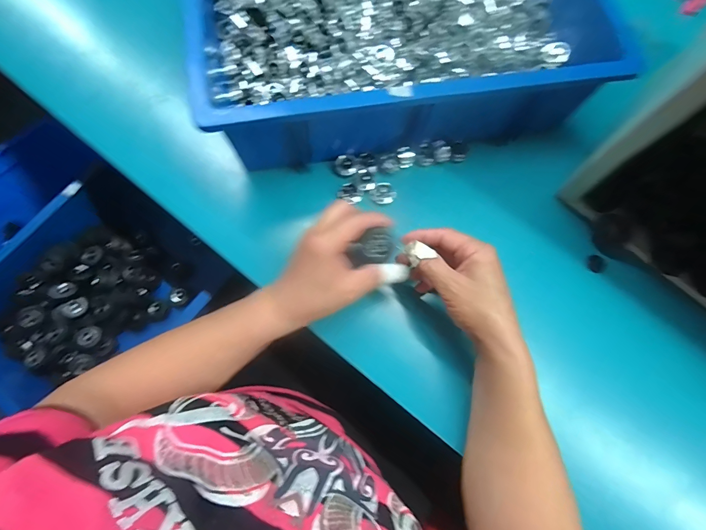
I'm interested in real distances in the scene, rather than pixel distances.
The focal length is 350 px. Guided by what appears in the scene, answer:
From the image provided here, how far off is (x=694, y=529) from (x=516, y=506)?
0.689ft

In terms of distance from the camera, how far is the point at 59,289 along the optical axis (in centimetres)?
56.3

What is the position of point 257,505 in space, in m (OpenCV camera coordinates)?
(-0.058, 0.147, 0.214)

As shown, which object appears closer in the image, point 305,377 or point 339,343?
point 339,343

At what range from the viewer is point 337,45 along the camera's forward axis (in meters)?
0.412

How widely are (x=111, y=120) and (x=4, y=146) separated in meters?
0.677

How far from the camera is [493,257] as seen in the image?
1.019ft

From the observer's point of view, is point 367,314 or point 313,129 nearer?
point 313,129

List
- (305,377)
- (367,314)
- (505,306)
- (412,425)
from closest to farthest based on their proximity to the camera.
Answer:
1. (505,306)
2. (367,314)
3. (412,425)
4. (305,377)

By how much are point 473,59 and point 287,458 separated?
0.470m

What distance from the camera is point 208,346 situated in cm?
31.7

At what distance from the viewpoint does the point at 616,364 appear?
1.297 ft

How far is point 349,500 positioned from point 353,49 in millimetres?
451

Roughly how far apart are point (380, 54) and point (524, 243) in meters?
0.304

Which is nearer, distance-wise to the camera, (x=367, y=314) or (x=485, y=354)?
(x=485, y=354)

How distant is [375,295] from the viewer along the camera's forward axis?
0.413m

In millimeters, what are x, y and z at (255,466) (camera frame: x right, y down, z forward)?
(-67, 138, 240)

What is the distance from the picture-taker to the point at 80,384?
30.0 cm

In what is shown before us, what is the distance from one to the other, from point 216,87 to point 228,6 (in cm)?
9.5

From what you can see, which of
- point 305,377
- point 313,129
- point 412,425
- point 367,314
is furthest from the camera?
point 305,377

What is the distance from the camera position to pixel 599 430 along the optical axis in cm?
37.2

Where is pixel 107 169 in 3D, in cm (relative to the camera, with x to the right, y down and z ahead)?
(-40.6, -15.7, 57.7)

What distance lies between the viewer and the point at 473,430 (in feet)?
1.052
